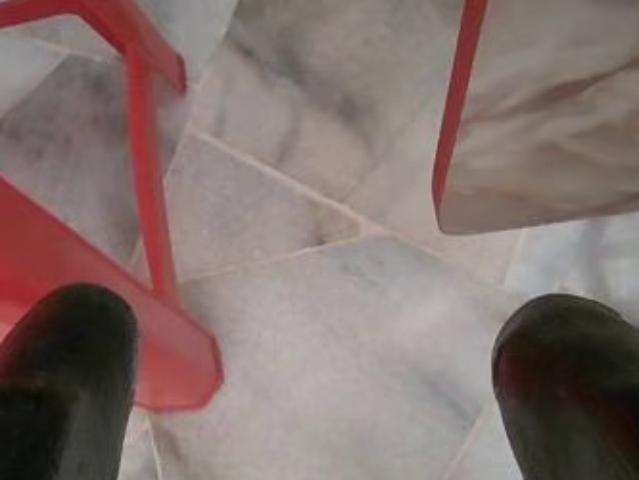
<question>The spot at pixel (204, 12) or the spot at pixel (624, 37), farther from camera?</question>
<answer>the spot at pixel (204, 12)</answer>
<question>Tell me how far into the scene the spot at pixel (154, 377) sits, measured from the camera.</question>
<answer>0.544m</answer>
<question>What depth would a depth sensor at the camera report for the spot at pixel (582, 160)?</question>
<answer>0.342m</answer>
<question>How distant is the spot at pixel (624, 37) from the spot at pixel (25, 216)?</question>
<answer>0.265m</answer>
